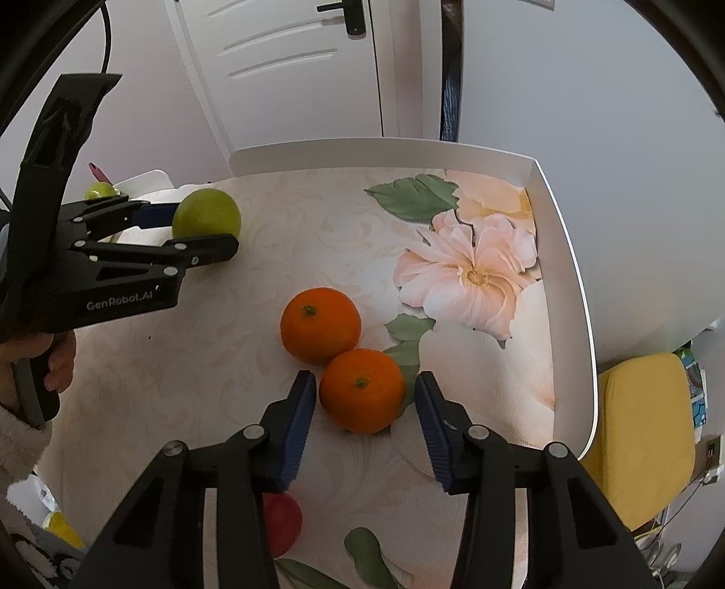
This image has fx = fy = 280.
- Which is nearer to the camera, would you say: pixel (338, 143) or pixel (182, 445)? Return JSON.
- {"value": "pixel (182, 445)"}
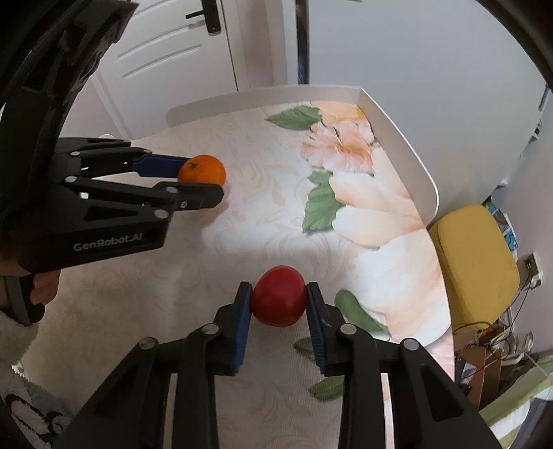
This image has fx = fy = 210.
- Which is nearer to the camera, would you say: pixel (429, 135) or pixel (131, 323)? Return JSON.
- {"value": "pixel (131, 323)"}
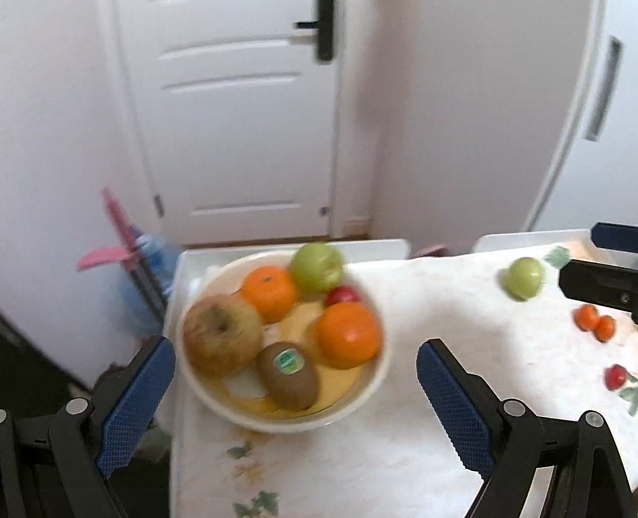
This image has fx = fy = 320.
- Which is nearer to the camera, would you say: pixel (360, 413) or pixel (202, 502)? Return JSON.
- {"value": "pixel (202, 502)"}
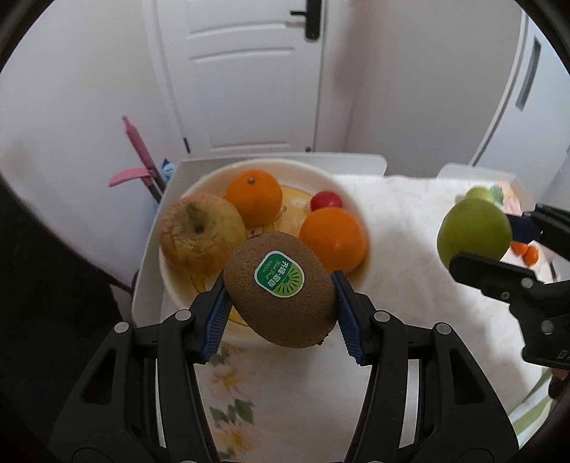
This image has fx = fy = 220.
- Which is nearer to the camera, would you say: pixel (143, 299) or pixel (327, 126)? Return JSON.
- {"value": "pixel (143, 299)"}
